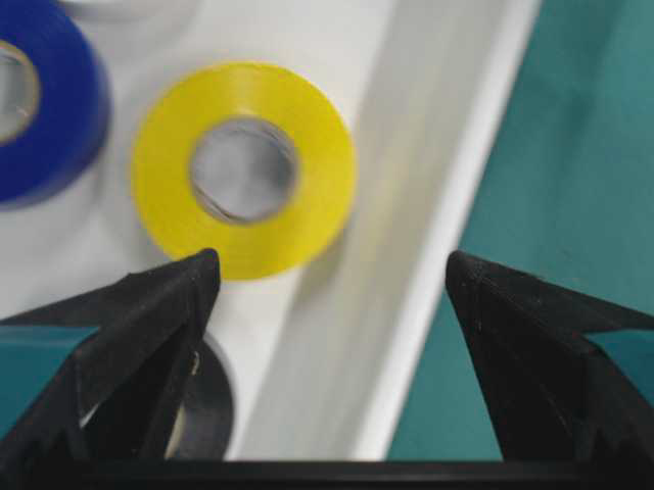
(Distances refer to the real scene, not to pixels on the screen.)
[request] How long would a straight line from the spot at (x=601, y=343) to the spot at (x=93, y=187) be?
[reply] roughly 17.9 cm
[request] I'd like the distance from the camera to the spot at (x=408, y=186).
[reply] roughly 22.3 cm
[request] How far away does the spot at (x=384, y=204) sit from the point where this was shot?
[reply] roughly 23.0 cm
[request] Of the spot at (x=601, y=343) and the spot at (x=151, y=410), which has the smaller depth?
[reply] the spot at (x=601, y=343)
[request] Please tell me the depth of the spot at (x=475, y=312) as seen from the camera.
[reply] roughly 14.3 cm
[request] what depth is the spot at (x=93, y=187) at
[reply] roughly 22.5 cm
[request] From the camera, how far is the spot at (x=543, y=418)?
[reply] roughly 12.6 cm
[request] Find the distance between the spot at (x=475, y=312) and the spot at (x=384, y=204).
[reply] roughly 9.3 cm
